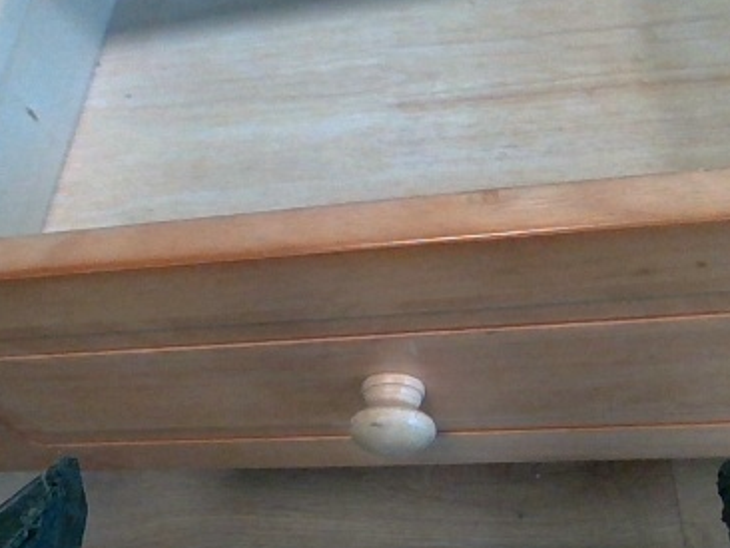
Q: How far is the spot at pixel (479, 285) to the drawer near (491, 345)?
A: Estimated: 2.9cm.
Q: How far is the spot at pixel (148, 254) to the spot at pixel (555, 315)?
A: Estimated: 9.8cm.
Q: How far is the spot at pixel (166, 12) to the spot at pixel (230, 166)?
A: Estimated: 11.9cm.
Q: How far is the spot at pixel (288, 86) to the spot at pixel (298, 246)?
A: Estimated: 20.4cm.
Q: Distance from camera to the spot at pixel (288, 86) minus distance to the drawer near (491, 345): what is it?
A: About 15.7cm.
